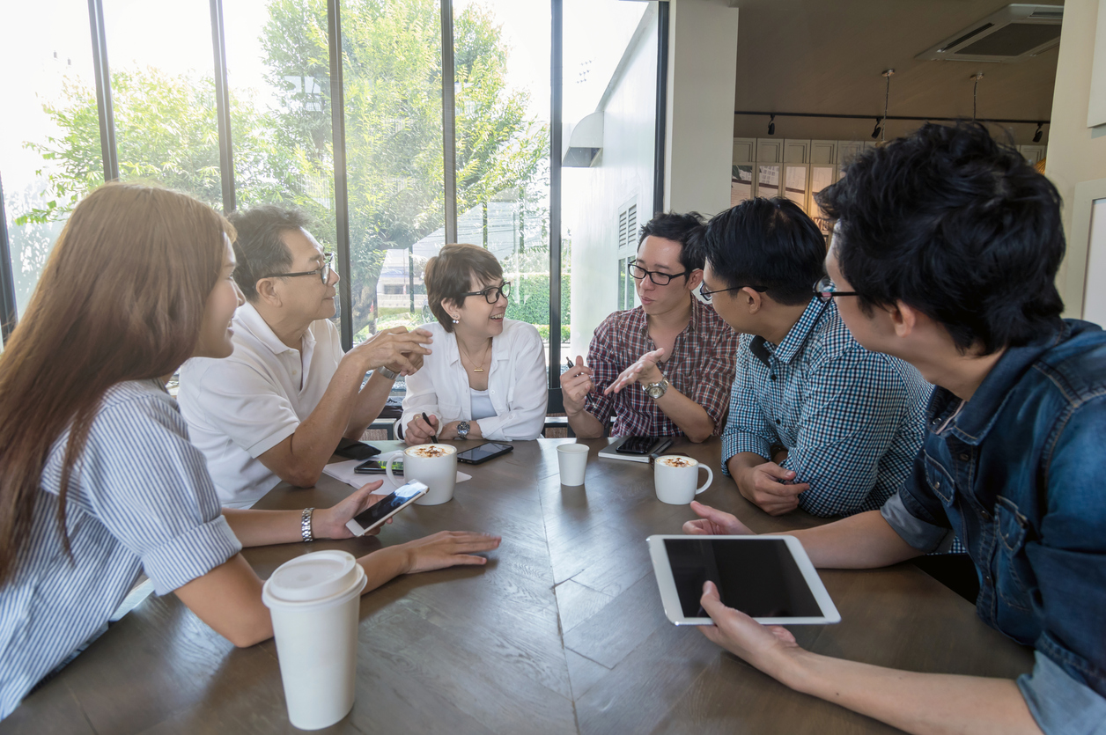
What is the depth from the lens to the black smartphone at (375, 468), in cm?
166.4
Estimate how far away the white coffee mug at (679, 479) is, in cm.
139.1
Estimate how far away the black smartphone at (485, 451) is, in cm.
180.5
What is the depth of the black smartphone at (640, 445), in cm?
184.9
